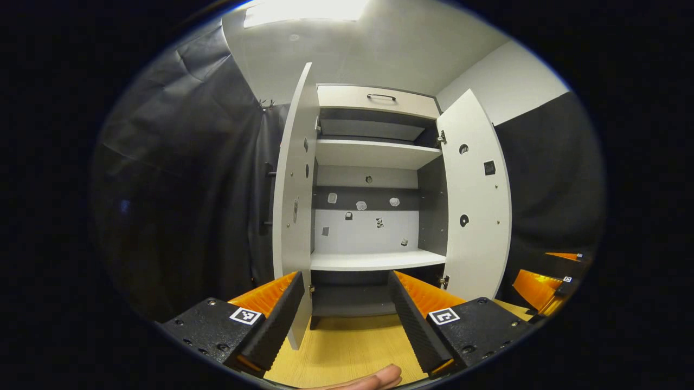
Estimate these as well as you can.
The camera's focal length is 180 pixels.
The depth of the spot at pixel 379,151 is 58.1 cm.
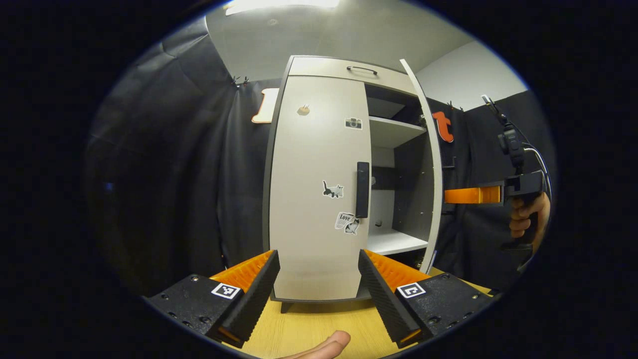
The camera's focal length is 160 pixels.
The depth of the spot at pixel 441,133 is 70.3 cm.
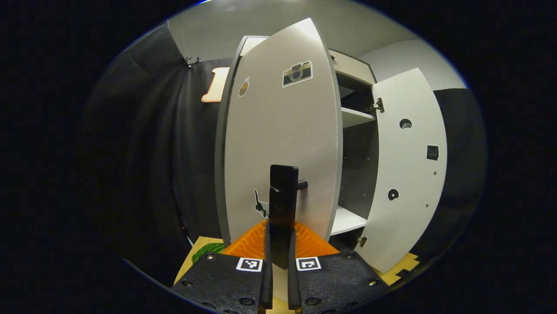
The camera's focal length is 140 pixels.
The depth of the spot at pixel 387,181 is 33.3 cm.
